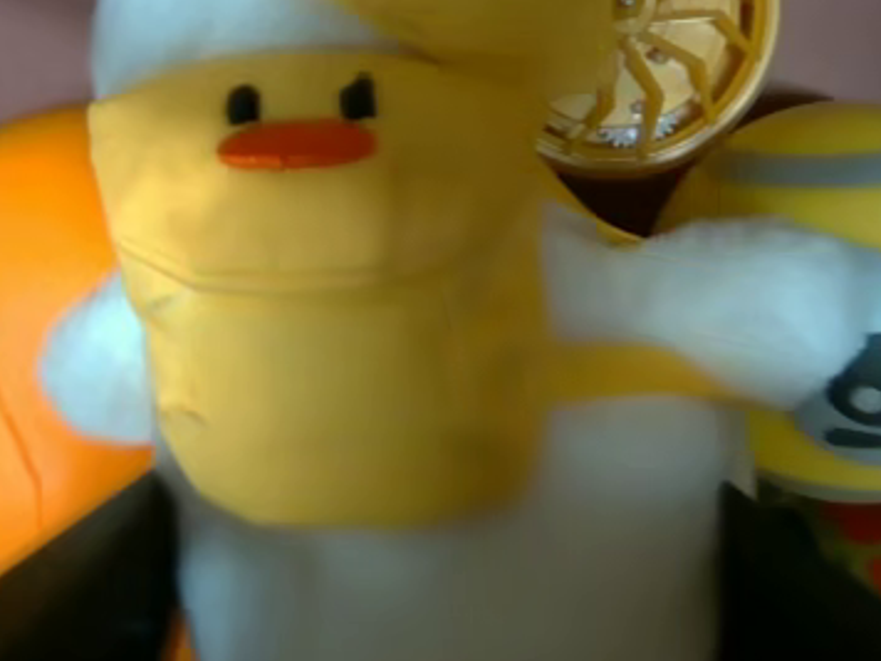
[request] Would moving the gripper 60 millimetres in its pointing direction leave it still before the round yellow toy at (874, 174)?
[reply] no
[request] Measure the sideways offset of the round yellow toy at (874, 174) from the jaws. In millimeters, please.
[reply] 62 right
